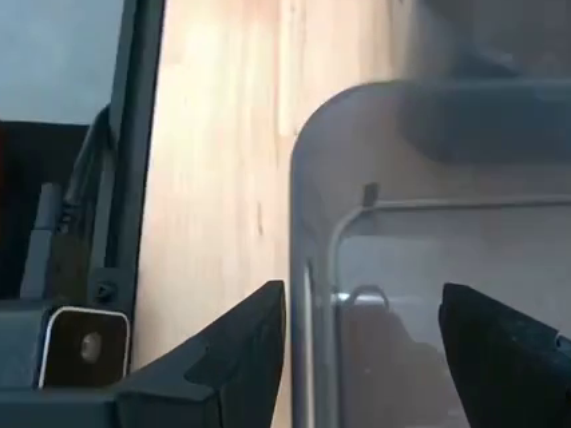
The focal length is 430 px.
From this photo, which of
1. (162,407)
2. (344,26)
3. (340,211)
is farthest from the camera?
(344,26)

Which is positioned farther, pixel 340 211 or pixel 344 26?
pixel 344 26

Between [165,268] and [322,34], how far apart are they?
123 millimetres

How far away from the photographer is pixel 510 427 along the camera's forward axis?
0.07 metres

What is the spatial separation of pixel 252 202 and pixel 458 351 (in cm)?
10.4

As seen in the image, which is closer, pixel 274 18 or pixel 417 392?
pixel 417 392

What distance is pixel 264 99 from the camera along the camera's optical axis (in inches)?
7.42

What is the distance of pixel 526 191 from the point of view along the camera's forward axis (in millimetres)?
162

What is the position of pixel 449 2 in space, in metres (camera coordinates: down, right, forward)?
(-0.097, 0.076, 0.192)

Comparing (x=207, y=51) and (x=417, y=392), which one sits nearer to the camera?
(x=417, y=392)

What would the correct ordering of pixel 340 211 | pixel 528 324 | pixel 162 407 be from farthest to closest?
pixel 340 211 → pixel 528 324 → pixel 162 407

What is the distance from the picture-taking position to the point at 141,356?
0.525 ft

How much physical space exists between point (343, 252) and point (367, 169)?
37 millimetres

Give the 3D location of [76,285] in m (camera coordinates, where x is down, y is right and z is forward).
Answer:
(0.025, -0.072, 0.157)

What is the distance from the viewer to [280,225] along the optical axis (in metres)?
0.17

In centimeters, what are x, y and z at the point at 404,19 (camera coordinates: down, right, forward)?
(-8.8, 5.4, 19.2)

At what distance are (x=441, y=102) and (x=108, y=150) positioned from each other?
137 millimetres

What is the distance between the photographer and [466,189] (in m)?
0.16

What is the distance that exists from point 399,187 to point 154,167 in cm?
9.9

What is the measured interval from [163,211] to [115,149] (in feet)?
0.12

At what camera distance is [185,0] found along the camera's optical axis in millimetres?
212

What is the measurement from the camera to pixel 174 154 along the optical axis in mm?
185

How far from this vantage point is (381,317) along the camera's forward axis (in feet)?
0.52
